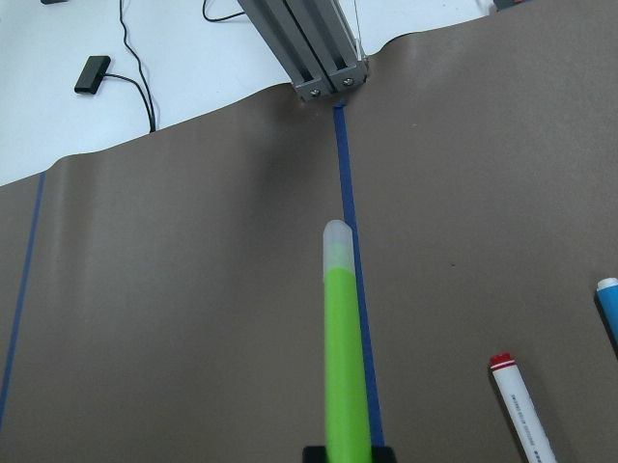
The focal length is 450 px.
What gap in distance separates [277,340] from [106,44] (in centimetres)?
69.7

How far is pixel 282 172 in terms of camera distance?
1.376 feet

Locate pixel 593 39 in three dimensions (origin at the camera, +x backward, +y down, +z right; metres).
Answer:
(-0.342, -0.148, 0.220)

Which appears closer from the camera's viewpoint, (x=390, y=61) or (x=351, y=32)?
(x=351, y=32)

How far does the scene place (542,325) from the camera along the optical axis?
294 millimetres

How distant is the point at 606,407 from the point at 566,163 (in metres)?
0.165

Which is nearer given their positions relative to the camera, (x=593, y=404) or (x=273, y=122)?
(x=593, y=404)

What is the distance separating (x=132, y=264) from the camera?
0.456 meters

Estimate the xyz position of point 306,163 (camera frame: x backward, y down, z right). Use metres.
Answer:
(-0.411, -0.062, -0.002)

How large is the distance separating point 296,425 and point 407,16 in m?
0.475

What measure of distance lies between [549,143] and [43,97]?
0.857 m

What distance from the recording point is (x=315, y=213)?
390mm

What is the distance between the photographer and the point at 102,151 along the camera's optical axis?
1.758ft

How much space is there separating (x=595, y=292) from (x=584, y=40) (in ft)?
0.654

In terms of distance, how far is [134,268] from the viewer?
0.454 m

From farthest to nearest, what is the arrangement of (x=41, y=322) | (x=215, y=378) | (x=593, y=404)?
(x=41, y=322) → (x=215, y=378) → (x=593, y=404)

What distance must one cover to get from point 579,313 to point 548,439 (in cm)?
8.1

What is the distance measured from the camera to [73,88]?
80.0 centimetres

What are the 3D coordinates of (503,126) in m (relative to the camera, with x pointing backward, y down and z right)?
(-0.349, -0.081, 0.152)

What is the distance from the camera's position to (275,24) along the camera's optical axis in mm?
347

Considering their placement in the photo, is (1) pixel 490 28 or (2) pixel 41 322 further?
(2) pixel 41 322

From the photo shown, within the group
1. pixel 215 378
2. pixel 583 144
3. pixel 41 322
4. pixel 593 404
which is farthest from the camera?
pixel 41 322

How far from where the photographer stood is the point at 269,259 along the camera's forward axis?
0.393m
